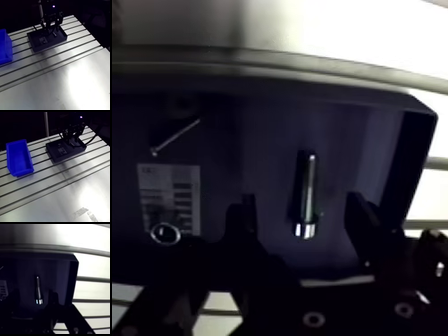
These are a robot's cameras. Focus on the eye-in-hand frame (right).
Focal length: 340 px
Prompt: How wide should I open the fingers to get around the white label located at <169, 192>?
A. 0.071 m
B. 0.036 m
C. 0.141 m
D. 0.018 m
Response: B

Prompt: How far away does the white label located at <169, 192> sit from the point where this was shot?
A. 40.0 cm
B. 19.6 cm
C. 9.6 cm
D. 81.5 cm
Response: B

